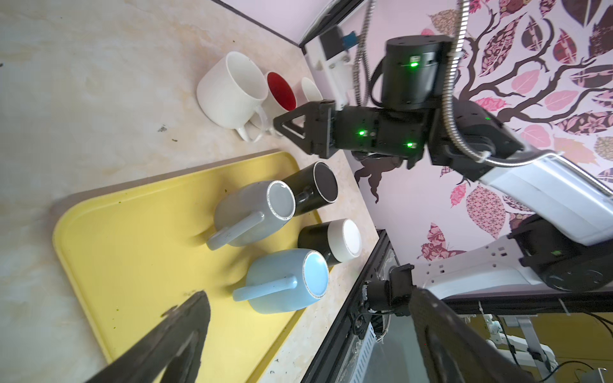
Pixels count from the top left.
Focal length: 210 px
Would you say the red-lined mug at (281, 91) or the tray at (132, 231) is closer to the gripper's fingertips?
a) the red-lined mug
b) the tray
b

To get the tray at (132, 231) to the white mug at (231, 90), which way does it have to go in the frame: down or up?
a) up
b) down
a

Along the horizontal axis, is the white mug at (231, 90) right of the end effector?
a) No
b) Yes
a

